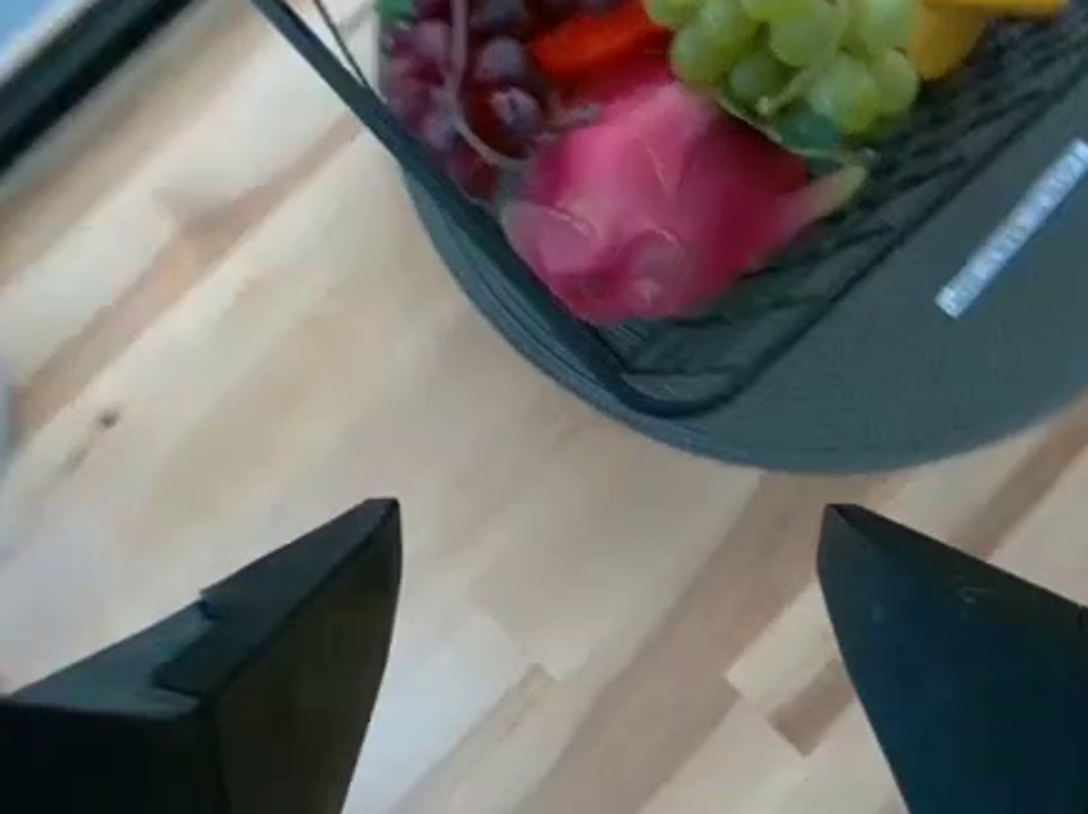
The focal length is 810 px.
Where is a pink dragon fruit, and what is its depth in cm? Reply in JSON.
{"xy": [661, 199], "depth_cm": 25.1}
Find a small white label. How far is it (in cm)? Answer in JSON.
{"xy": [960, 294], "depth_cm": 33.7}
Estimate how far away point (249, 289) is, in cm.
34.2
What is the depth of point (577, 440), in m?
0.333
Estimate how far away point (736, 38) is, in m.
0.220
